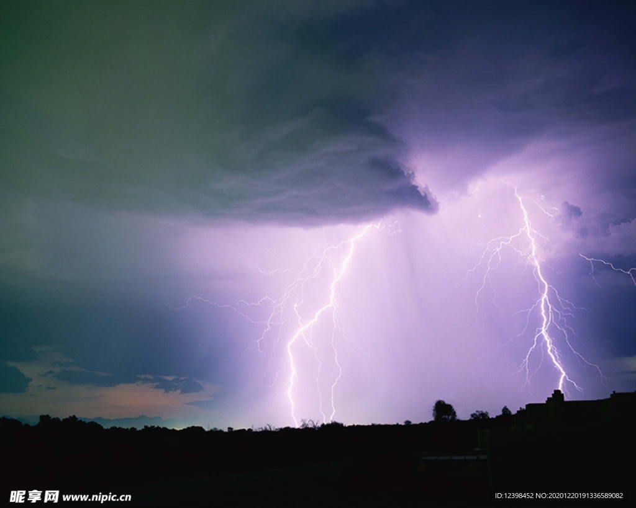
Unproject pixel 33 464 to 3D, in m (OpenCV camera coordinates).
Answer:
(-13.52, 10.05, 20.81)

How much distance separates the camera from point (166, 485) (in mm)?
14547

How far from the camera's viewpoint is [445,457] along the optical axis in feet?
50.2

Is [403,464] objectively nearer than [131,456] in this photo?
Yes

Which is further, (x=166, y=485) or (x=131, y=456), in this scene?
(x=131, y=456)

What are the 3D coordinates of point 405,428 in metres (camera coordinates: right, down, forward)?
(8.43, 16.87, 42.28)

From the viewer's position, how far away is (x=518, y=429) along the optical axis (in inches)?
405

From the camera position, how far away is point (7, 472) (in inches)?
723

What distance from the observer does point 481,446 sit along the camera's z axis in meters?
19.4

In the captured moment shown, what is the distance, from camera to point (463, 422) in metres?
40.5

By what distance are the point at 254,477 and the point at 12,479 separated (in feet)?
31.4

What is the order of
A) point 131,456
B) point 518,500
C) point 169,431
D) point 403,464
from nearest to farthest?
point 518,500 < point 403,464 < point 131,456 < point 169,431

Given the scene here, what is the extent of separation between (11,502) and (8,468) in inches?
394

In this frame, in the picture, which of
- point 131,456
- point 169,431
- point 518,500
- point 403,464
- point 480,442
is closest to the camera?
point 518,500

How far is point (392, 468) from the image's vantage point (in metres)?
13.6

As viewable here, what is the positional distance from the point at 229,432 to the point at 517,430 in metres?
37.3

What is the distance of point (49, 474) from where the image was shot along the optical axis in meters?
18.8

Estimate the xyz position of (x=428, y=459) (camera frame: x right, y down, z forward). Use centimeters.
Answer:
(370, 689, 1466)

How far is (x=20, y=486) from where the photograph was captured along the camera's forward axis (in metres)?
14.8

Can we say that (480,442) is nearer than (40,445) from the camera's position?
Yes

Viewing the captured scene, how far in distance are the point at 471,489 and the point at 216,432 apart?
120 ft

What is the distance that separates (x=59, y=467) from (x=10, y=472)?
2575 millimetres

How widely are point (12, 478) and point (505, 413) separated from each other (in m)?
57.2
